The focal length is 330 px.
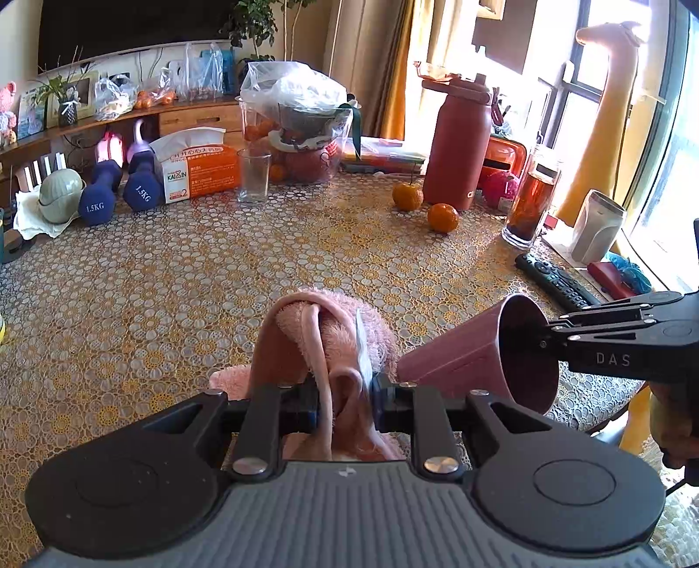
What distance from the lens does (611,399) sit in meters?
0.269

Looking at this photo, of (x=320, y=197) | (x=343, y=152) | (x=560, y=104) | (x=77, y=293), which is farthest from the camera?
(x=560, y=104)

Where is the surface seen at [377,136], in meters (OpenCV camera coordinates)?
(0.170, -0.831, 1.616)

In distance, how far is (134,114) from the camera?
1.127 m

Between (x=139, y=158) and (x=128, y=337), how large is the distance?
14.96 inches

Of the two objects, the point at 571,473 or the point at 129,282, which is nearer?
the point at 571,473

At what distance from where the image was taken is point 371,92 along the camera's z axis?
1525 mm

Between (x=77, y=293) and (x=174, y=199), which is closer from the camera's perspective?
(x=77, y=293)

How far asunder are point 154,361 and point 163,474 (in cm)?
23.0

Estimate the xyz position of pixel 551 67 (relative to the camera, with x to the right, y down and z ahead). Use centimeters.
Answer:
(168.5, -182.6, 179.8)

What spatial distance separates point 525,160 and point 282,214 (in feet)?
1.904

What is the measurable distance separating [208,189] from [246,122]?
149mm

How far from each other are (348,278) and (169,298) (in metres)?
0.195

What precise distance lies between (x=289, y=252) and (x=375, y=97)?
5.028 ft

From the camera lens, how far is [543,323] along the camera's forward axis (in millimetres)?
188

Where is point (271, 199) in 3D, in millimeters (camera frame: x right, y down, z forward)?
(-119, -146, 497)

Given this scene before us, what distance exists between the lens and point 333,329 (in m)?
0.126

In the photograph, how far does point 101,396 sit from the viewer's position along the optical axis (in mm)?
200

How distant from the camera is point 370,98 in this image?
1543 millimetres

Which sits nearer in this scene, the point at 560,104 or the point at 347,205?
the point at 347,205

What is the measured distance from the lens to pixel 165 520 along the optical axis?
0.039 metres

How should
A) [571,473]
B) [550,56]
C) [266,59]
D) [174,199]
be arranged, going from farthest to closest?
[550,56] > [266,59] > [174,199] > [571,473]

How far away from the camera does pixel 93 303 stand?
0.273 meters
